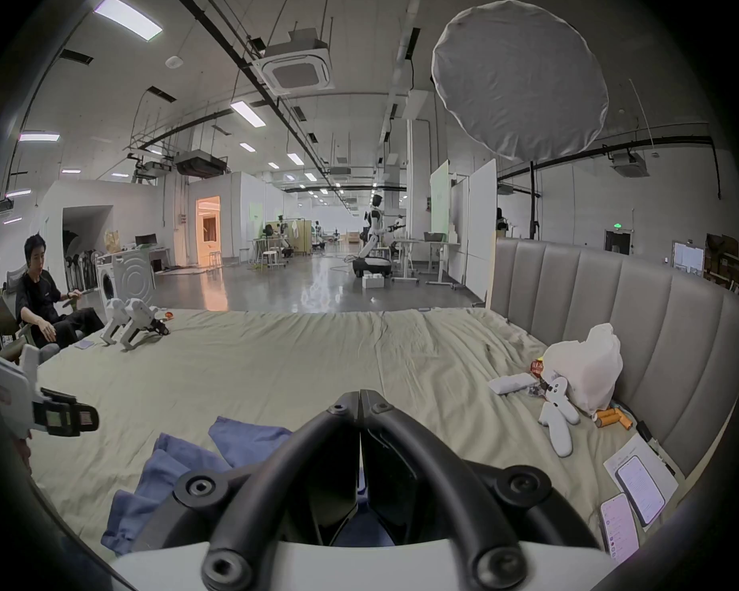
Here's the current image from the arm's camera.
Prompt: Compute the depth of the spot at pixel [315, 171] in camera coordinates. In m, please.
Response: roughly 6.91 metres

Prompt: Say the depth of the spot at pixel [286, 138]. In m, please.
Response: roughly 5.70 metres

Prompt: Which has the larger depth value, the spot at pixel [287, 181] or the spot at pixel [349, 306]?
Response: the spot at pixel [287, 181]

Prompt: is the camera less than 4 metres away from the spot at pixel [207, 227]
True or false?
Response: false

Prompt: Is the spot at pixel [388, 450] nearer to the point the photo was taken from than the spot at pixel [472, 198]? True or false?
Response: true

